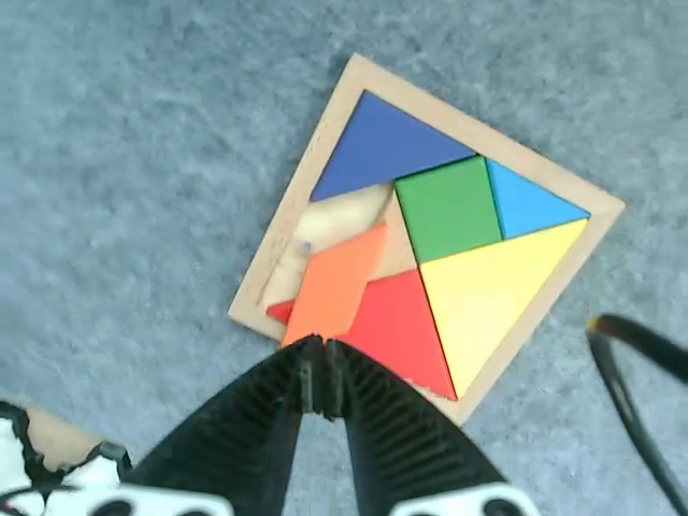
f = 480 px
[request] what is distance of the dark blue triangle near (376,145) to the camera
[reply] Approximately 184 mm.
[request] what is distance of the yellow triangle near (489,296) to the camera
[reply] Approximately 204 mm.
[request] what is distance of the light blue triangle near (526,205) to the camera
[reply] Approximately 191 mm.
